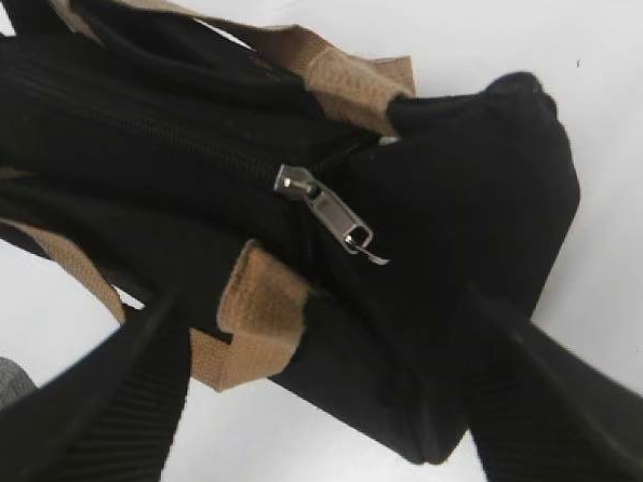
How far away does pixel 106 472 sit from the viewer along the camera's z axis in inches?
3.15

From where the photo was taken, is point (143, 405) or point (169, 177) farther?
point (169, 177)

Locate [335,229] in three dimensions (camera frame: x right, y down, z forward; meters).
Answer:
(0.004, -0.003, 0.143)

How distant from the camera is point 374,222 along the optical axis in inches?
6.08

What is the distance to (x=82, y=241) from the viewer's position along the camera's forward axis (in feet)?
0.648

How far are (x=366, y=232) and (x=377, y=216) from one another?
0.033ft

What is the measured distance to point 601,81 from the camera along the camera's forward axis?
27.1 centimetres

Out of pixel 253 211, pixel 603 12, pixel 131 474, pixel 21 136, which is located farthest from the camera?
pixel 603 12

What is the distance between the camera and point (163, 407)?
10.6 centimetres

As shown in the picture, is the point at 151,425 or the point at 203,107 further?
the point at 203,107

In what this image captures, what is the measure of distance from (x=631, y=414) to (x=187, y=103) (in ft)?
0.447

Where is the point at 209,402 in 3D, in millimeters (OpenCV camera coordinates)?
(-70, 100, 335)

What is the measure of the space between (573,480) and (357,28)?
28.8cm

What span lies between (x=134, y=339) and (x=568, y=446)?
0.071 m

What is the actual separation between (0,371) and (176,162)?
313 mm

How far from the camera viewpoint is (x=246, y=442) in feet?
1.063

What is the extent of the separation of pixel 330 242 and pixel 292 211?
1.4 centimetres

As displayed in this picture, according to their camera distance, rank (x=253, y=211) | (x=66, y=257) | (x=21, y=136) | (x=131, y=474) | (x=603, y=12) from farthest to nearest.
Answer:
1. (x=603, y=12)
2. (x=66, y=257)
3. (x=21, y=136)
4. (x=253, y=211)
5. (x=131, y=474)

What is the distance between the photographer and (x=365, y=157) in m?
0.147

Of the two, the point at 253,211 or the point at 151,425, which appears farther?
the point at 253,211

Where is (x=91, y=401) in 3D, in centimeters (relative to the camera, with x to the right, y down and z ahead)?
(-3.3, 2.3, 7.7)

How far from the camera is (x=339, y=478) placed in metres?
0.303

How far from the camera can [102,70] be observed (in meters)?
0.169
